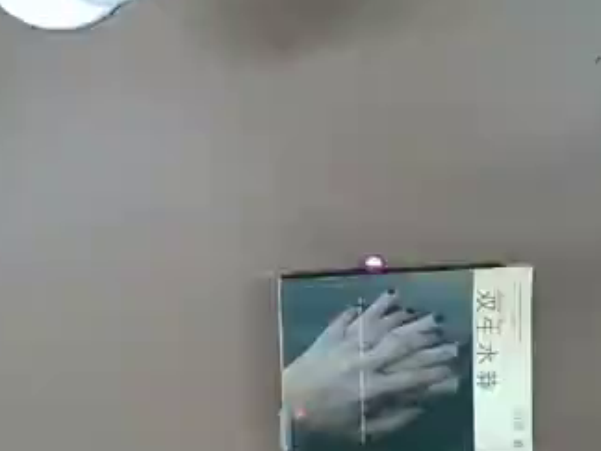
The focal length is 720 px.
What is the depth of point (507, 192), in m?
0.594
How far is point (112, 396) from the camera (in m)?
0.635
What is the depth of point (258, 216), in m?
0.606
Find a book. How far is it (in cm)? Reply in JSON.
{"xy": [407, 364], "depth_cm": 59.7}
